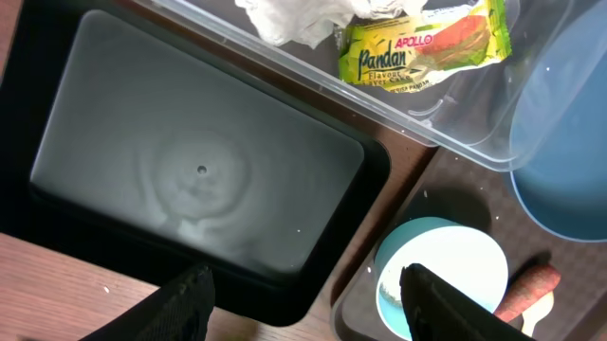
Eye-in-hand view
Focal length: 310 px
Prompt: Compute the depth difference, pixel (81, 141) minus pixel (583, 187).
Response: Approximately -1.9 inches

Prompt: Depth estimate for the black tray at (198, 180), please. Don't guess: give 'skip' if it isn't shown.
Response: Approximately 10.7 inches

